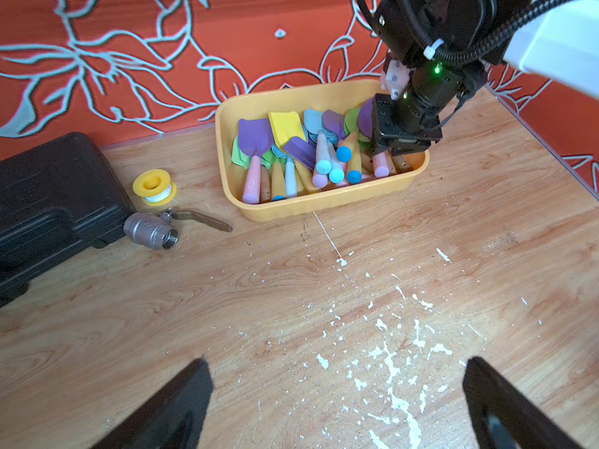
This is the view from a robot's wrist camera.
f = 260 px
Would a 10 centimetres advance of the TCP along its approach vector fall short of the metal valve @ 151,231? Return a boolean.
True

Would a 20 centimetres advance of the TCP along its approach vector fall short of the yellow-orange storage box @ 321,201? Return a boolean.
True

Which direction and how far sideways to align the fingertips with the metal valve @ 151,231? Round it.
27 centimetres to the left.

For this frame, decide whether the end effector is aligned with the yellow-orange storage box @ 321,201 to within 3.3 centimetres. Return a boolean.
False

